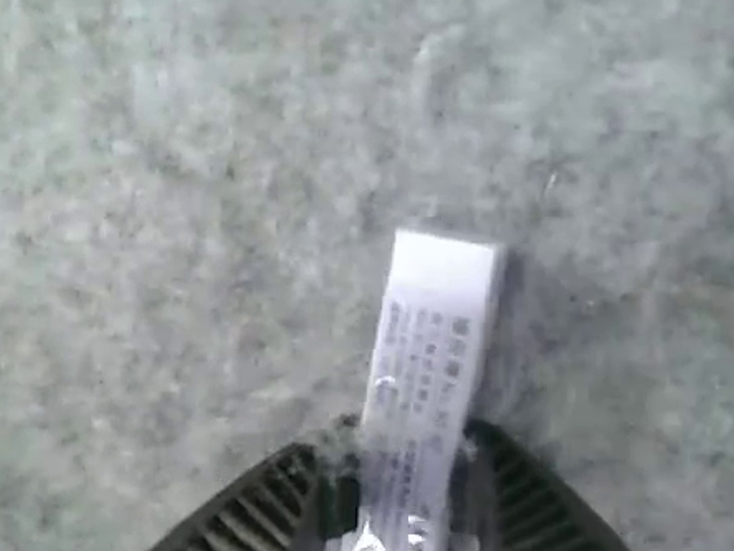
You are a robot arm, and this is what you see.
Prompt: Please estimate how far point (141,523) lies from point (579,517).
(a) 4 in (b) 1 in (c) 6 in (d) 2 in
Response: (a)

Prompt: Identify whichever of point (579,517) and point (344,227) lies farther from the camera.
(a) point (344,227) (b) point (579,517)
Response: (a)

Prompt: Camera distance of point (658,212)?
(a) 8 in (b) 2 in (c) 4 in
Response: (c)

Prompt: Point (182,311) is less than 3 in from camera, true?
(a) Yes (b) No
Response: (b)

